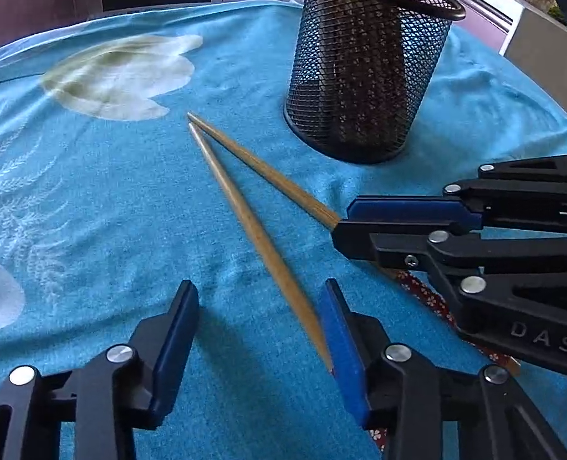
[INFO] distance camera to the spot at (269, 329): 5.0 inches
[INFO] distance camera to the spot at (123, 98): 7.6 inches
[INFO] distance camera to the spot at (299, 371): 4.7 inches
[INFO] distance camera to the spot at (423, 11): 4.4 inches
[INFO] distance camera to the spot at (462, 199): 5.1 inches
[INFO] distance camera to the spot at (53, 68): 8.0 inches
